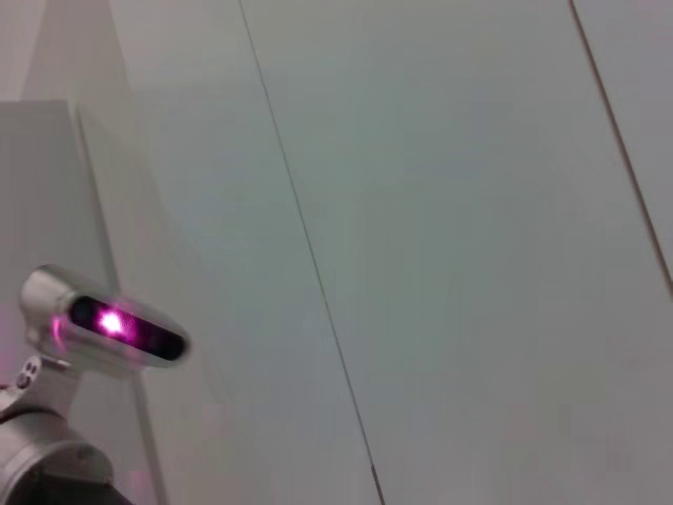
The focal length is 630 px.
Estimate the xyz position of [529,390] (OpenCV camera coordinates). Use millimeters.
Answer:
(134, 99, 463)

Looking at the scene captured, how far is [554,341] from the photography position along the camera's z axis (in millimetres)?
444

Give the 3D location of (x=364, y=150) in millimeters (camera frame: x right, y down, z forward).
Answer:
(17, -86, 531)

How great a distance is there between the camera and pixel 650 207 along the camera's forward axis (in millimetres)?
386

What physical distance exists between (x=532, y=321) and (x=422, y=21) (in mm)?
230

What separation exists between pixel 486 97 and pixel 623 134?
9.7cm

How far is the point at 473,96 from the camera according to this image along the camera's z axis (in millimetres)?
452

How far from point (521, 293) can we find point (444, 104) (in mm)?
148

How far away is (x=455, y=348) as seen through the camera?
0.50m

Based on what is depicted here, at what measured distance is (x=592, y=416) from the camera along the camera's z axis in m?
0.43

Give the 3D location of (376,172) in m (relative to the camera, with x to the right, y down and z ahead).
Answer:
(0.027, -0.068, 0.526)

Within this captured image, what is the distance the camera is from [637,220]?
1.287ft

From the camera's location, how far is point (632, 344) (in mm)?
407

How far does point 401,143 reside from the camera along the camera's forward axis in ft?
1.65

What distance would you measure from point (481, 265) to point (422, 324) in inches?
3.12

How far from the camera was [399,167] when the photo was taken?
0.51 meters

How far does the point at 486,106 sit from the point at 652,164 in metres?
0.12

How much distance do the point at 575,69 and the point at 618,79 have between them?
28 mm
